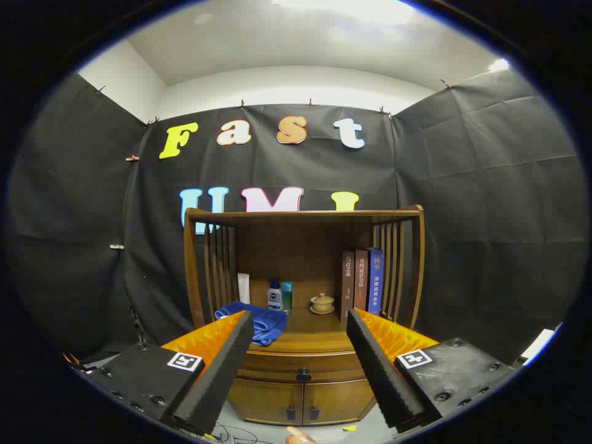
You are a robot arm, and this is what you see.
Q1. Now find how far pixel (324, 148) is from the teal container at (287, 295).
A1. 999 millimeters

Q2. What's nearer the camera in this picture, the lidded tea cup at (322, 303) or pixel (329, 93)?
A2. the lidded tea cup at (322, 303)

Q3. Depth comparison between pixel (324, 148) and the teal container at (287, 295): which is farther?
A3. pixel (324, 148)

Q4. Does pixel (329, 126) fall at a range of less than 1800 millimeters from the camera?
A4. yep

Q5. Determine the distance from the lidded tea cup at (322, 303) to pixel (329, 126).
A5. 1228 millimeters

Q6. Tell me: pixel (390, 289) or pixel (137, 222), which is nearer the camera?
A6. pixel (390, 289)

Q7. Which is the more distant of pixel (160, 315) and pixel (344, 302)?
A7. pixel (160, 315)

